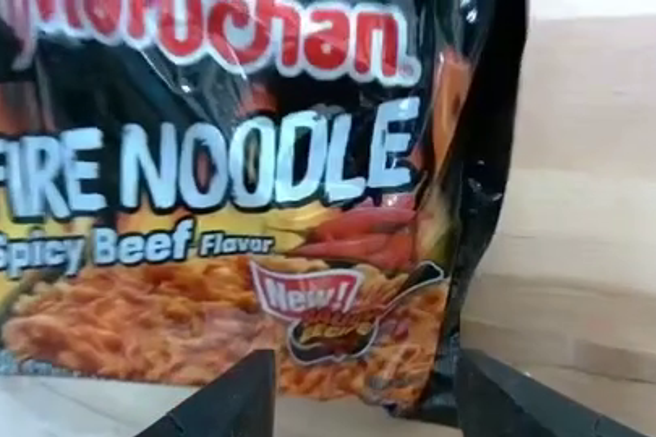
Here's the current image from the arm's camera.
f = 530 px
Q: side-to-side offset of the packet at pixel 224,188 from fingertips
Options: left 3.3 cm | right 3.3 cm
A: left 3.3 cm
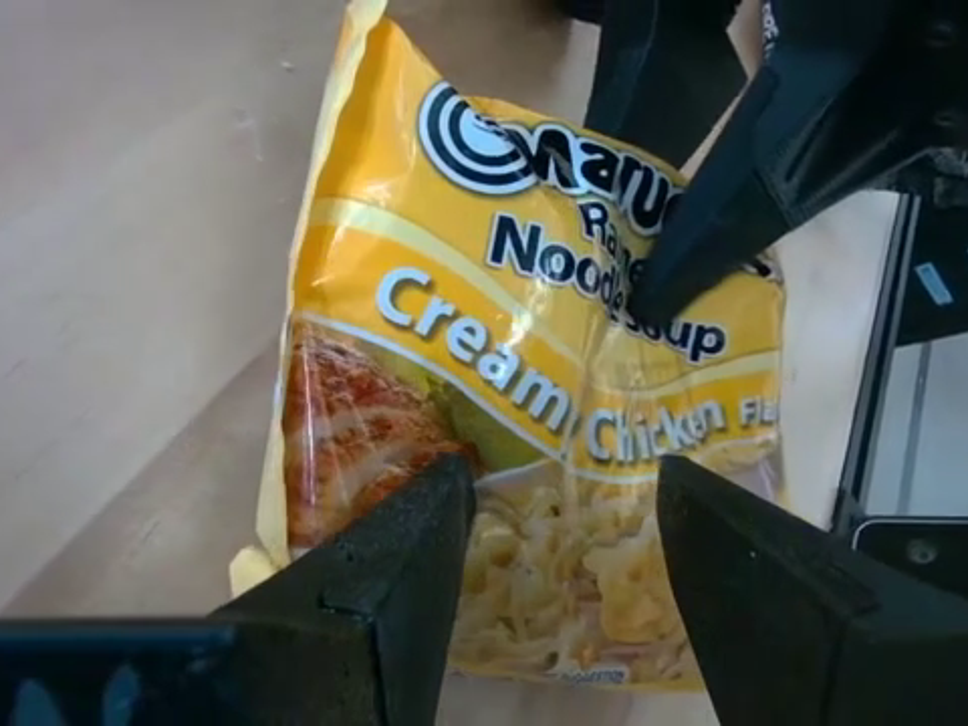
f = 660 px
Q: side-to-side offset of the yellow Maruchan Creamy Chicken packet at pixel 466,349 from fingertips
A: left 1.5 cm
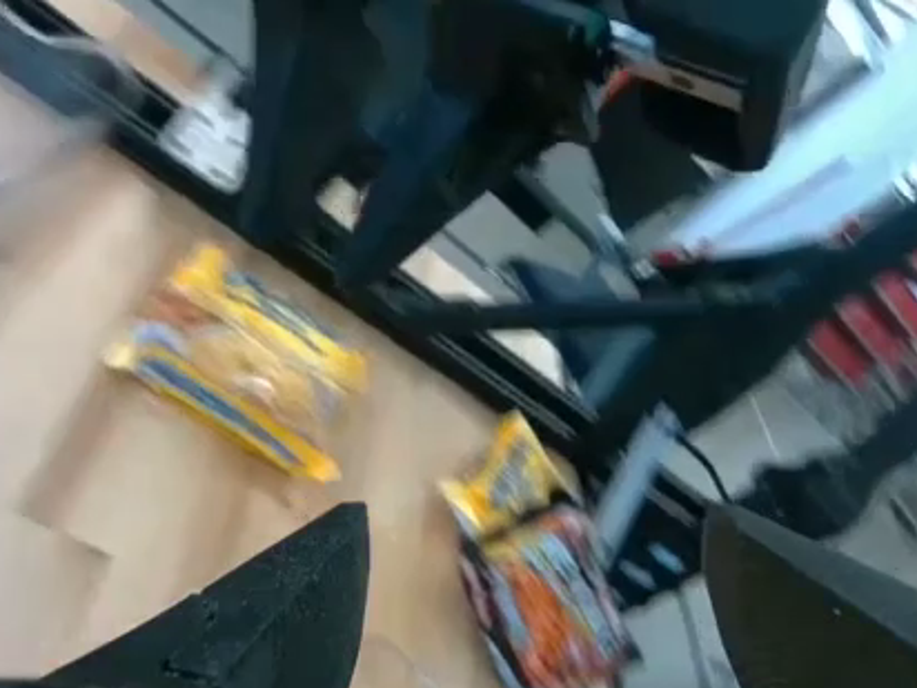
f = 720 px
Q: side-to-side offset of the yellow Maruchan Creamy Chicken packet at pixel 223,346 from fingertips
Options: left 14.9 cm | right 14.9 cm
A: left 14.9 cm
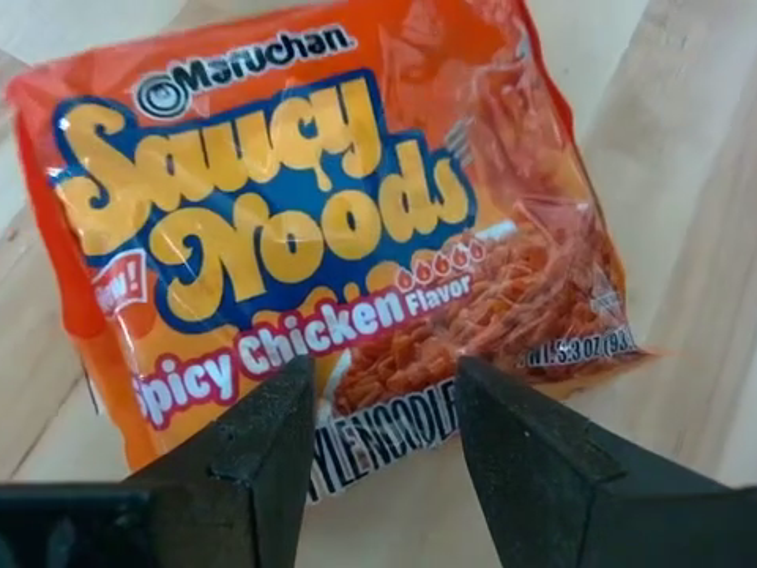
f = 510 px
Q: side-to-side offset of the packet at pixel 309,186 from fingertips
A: left 1.7 cm
